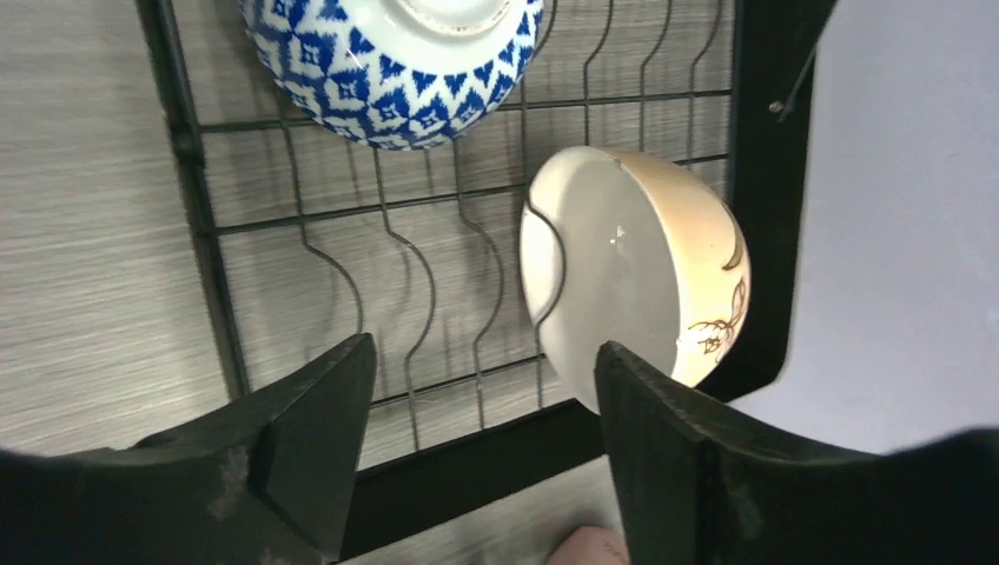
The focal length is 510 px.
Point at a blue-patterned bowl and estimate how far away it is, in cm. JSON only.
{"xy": [397, 70], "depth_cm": 16.4}
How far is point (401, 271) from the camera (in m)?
0.252
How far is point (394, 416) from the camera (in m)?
0.269
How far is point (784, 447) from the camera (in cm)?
7.0
